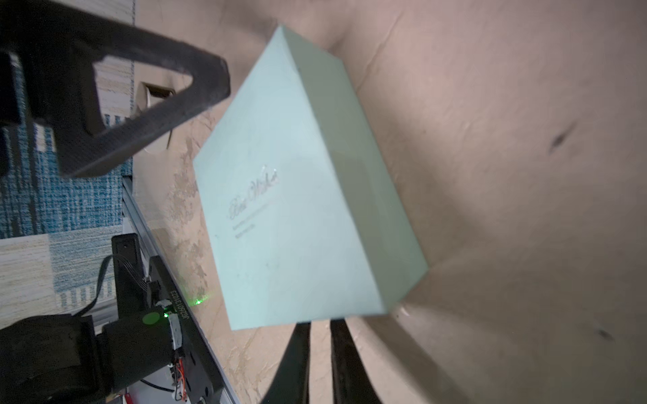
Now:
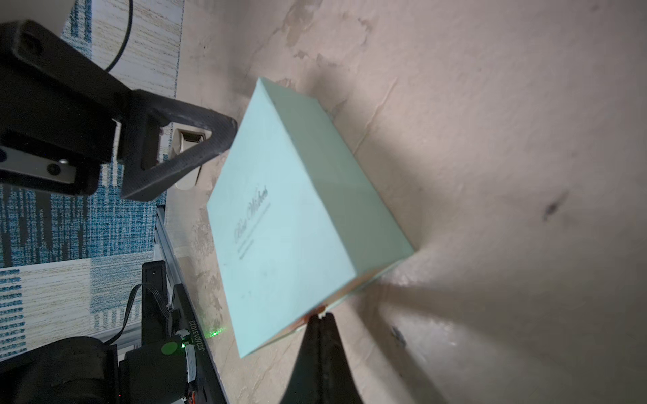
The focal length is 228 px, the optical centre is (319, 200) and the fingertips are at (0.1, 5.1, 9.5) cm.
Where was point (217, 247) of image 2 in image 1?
[207, 220]
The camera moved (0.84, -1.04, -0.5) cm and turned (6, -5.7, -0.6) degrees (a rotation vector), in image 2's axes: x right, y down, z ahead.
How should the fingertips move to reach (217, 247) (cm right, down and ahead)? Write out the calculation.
In image 1: (207, 220)
Lens distortion: small, but non-square pixels can throw off triangulation
Depth ≈ 13.6 cm
Right of the camera ≈ -6.0 cm
Down from the camera ≈ 2.6 cm
Offset = (right, down, depth) - fingertips = (-6.0, 2.6, 13.6) - (0.1, 5.1, 9.5) = (-6.1, -2.5, 4.1) cm
Between the fingers? no
